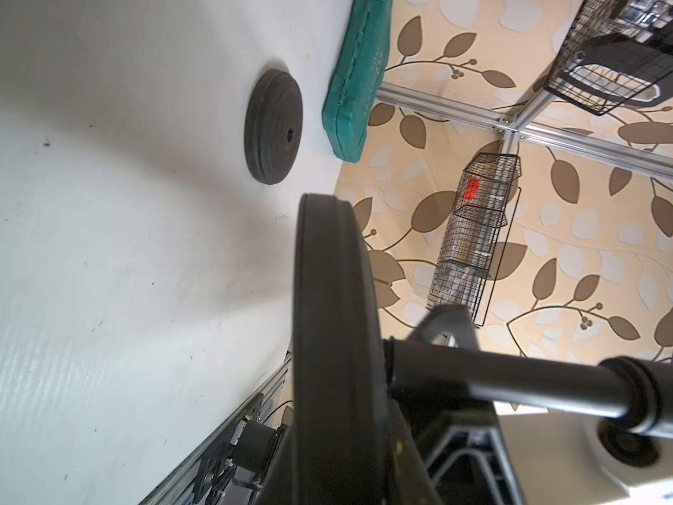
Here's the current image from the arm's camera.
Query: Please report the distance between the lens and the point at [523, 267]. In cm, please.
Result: 73.6 cm
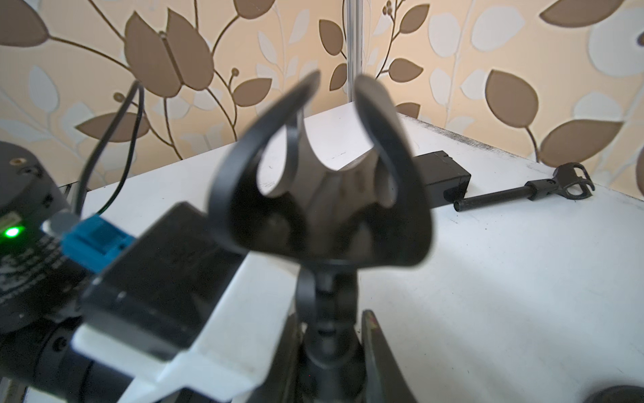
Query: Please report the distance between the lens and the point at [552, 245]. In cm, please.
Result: 27.0 cm
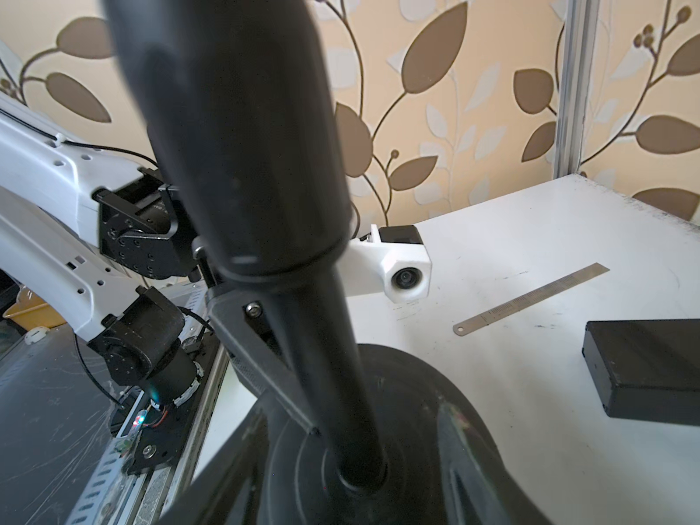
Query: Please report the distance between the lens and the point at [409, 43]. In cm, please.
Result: 51.0 cm
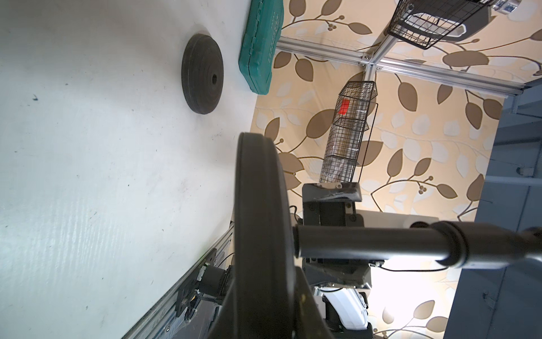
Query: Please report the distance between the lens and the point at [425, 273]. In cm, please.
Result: 75.7 cm
